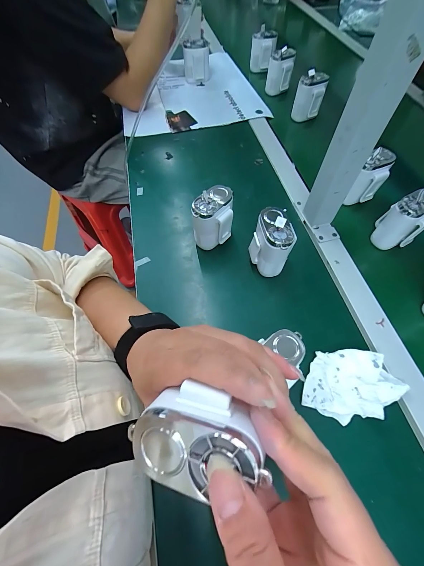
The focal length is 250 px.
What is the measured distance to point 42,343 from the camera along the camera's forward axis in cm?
18.4

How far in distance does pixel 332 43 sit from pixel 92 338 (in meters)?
1.492

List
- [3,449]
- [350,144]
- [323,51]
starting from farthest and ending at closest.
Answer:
[323,51] > [350,144] > [3,449]

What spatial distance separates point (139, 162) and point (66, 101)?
0.932 feet

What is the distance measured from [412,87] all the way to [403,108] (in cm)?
5.9

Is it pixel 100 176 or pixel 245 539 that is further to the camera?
pixel 100 176

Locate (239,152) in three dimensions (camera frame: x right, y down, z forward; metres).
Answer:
(0.060, -0.289, 0.550)

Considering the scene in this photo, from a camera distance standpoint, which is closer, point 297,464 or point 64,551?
point 297,464

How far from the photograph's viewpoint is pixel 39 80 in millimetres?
564

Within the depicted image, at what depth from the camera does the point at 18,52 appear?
20.45 inches

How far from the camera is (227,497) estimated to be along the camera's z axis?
0.344ft

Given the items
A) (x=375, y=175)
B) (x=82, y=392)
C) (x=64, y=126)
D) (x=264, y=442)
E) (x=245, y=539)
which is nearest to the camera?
(x=245, y=539)

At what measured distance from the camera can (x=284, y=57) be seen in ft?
1.966

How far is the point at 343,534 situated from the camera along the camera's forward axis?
0.100 metres

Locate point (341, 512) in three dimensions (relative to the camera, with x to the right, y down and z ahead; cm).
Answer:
(5.4, 9.5, 10.2)

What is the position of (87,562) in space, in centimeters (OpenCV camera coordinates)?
(-6.9, 15.5, 13.8)

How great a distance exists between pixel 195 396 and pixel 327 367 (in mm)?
235

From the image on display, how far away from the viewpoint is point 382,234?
0.389 meters

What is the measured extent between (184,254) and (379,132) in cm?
29.9

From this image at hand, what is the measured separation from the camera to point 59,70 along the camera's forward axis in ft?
1.773

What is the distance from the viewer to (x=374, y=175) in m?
0.402

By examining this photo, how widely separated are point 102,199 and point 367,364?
32.85 inches

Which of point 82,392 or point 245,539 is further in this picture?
point 82,392
